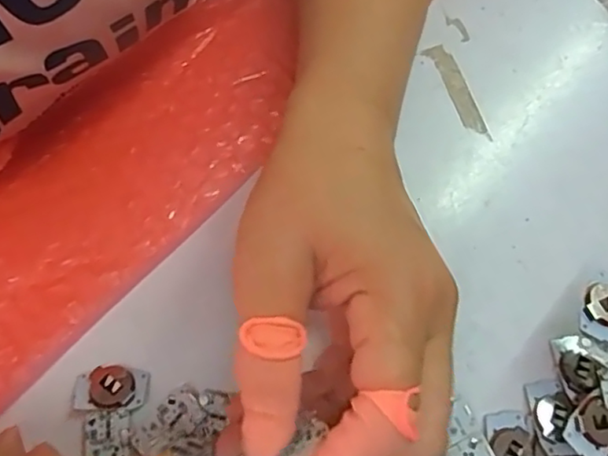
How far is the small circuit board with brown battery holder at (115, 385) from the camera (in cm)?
24.9
